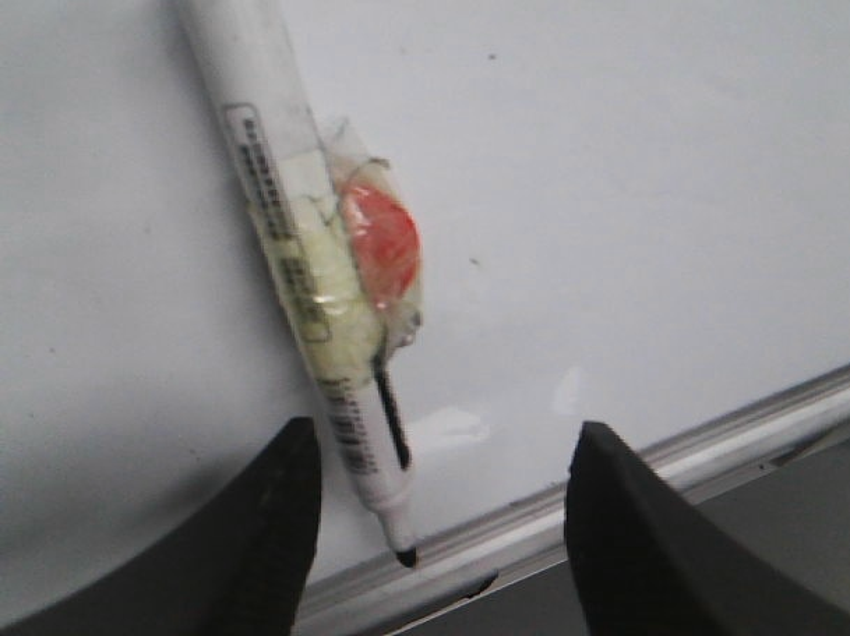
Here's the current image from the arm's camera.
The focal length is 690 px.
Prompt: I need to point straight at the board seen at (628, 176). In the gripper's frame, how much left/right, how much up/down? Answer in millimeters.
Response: To center the board seen at (628, 176) on the tool axis, the gripper moves 45 mm right and 35 mm up.

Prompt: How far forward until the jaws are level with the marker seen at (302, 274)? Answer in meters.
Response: The gripper's remaining advance to be level with the marker seen at (302, 274) is 0.02 m.

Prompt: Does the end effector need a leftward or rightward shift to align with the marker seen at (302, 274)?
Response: The marker seen at (302, 274) is positioned to the gripper's left.

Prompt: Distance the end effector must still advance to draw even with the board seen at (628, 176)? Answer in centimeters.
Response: Along where the gripper points, the separation between its tips and the board seen at (628, 176) is 7 cm.

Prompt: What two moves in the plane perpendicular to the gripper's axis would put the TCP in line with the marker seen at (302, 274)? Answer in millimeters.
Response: To line the gripper up with the marker seen at (302, 274) in its own frame, it should move 26 mm left and 28 mm up.

